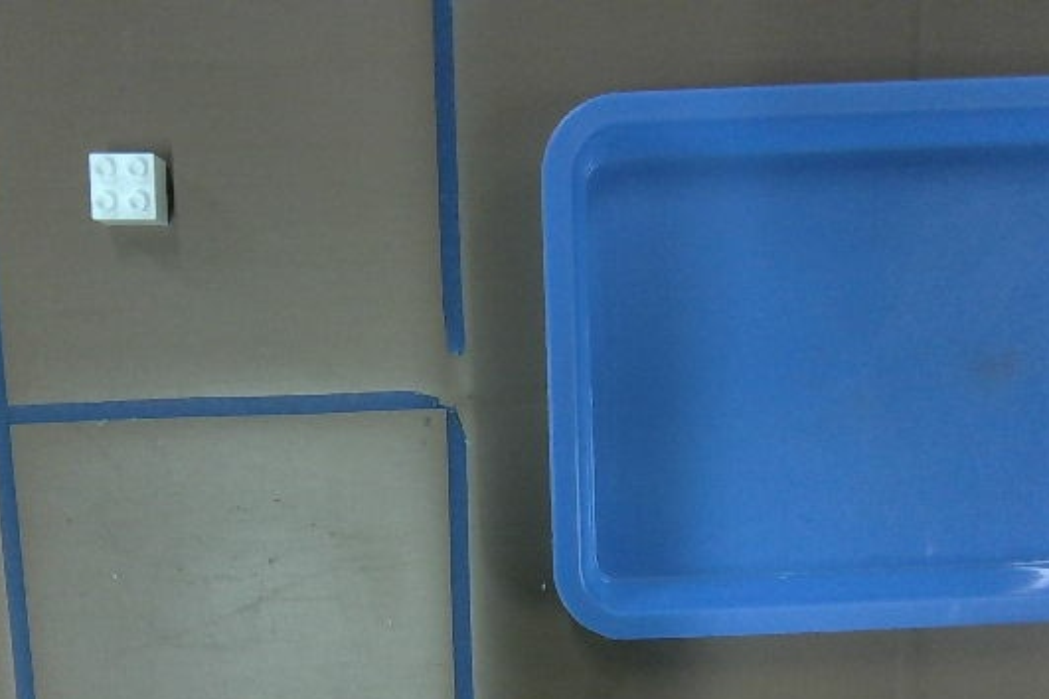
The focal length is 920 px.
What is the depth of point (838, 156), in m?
0.463
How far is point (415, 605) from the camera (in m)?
0.497
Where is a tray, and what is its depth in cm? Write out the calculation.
Position in the image: (820, 287)
Edges: (814, 88), (831, 629)
Size in the image = √((831 − 814)² + (629 − 88)²) = 541 px
Real size ≈ 26.3 cm
Distance = focal length × real size ÷ size in the image = 920 × 26.3 ÷ 541 = 44.7 cm
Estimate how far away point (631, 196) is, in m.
0.466
